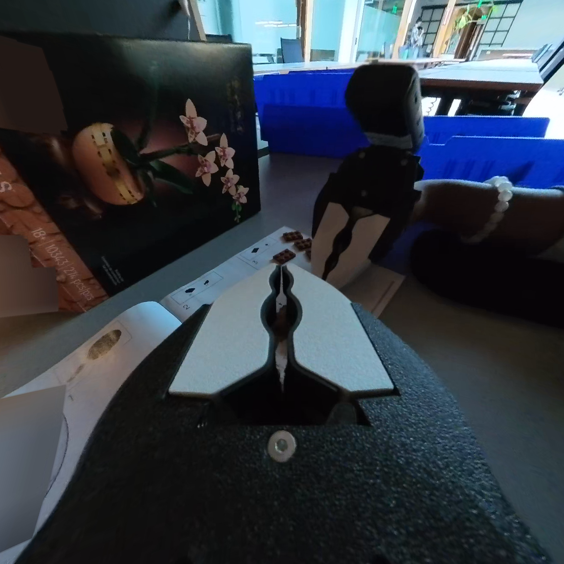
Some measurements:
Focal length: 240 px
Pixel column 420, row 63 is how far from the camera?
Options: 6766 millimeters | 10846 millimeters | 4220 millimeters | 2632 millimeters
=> 4220 millimeters
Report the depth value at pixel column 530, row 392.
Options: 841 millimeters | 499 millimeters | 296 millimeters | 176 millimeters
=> 176 millimeters
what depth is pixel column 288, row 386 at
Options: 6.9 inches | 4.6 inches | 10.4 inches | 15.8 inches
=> 6.9 inches
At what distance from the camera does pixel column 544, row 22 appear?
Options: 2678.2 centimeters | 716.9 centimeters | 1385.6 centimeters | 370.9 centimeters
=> 370.9 centimeters
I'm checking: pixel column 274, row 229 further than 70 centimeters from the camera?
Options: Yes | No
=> No
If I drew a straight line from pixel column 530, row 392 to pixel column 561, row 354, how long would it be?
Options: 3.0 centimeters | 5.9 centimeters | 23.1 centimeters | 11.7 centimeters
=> 5.9 centimeters
